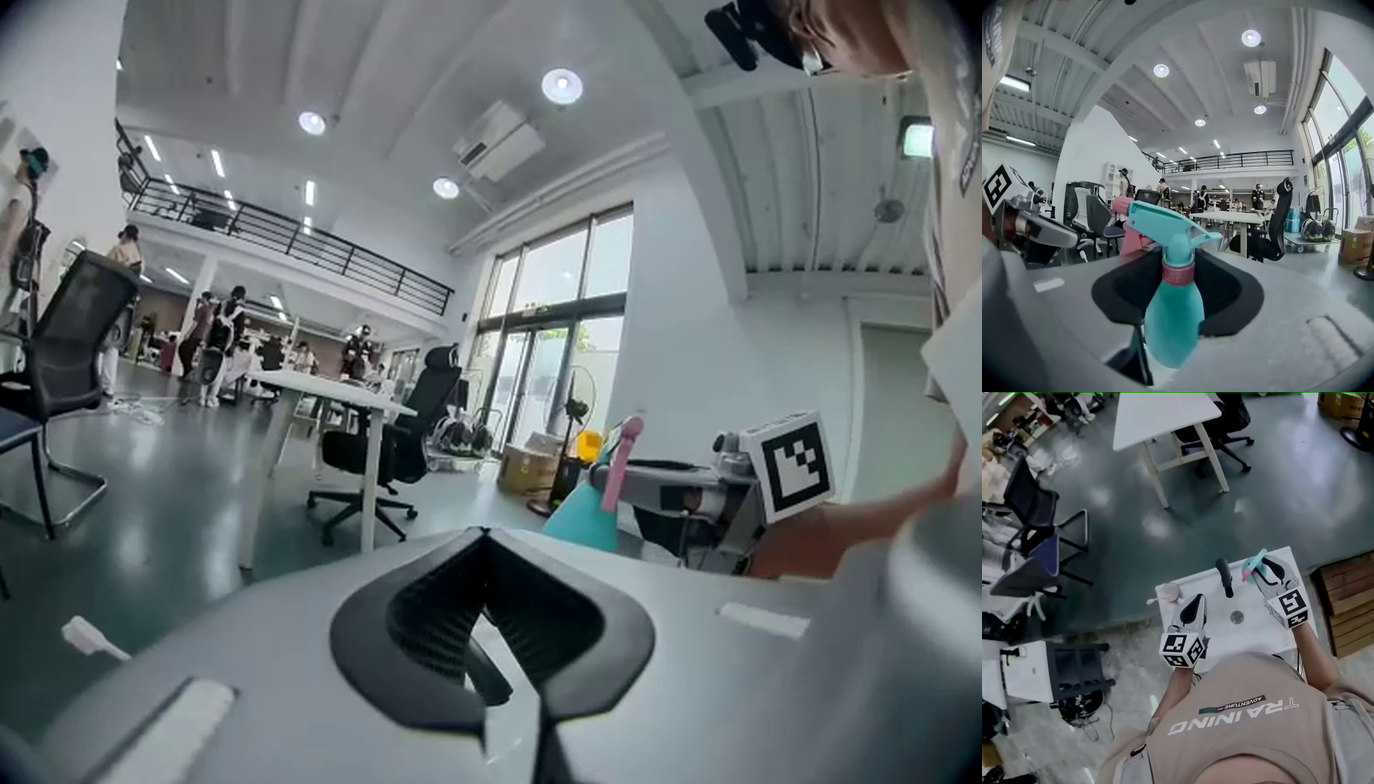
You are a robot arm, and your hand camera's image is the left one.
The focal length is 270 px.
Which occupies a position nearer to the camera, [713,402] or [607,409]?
[713,402]

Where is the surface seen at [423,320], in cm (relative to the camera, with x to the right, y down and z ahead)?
(-151.7, -164.3, 587.6)

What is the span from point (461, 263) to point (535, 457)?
5527mm

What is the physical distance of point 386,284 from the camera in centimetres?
540.9

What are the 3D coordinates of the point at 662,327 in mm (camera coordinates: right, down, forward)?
(1815, -698, 2549)

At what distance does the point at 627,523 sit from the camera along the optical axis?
86.90 inches

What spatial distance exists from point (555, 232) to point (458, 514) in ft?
16.300

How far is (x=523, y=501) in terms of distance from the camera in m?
2.625

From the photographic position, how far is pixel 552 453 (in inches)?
124.26

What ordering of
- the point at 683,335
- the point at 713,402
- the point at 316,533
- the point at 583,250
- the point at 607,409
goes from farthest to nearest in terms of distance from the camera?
1. the point at 583,250
2. the point at 607,409
3. the point at 683,335
4. the point at 713,402
5. the point at 316,533

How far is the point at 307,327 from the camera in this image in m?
6.797

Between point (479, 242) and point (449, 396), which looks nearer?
point (449, 396)

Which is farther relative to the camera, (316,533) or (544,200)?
(544,200)

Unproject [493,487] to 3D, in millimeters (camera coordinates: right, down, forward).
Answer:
(43, 1053, 2799)

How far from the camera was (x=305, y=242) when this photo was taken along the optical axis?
4.209m

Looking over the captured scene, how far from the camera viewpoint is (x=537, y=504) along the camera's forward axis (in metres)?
2.483

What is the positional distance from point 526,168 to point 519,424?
4690 millimetres

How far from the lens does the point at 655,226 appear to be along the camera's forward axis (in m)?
2.773

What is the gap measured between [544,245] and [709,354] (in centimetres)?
375.2

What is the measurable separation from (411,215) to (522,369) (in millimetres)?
4582

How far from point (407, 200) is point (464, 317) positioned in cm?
312.5

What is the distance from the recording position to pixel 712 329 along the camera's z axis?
7.034 ft

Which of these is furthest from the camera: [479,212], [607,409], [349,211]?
[479,212]
